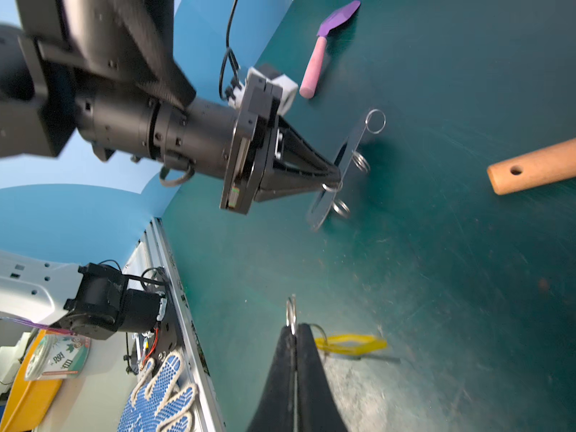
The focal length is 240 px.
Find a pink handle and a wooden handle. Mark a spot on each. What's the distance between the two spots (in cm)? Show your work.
Pink handle: at (310, 78), depth: about 40.0 cm
Wooden handle: at (539, 165), depth: about 16.6 cm
Difference in the image plane: about 21.5 cm
Depth difference = 40.0 - 16.6 = 23.4 cm
Straight-line distance = sqrt(difference in the image plane^2 + depth difference^2) = sqrt(21.5^2 + 23.4^2) = 31.8 cm
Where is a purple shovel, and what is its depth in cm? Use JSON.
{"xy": [342, 14], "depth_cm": 43.4}
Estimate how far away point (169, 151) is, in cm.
17.3
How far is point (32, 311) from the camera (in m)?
0.290
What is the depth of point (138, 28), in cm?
13.3
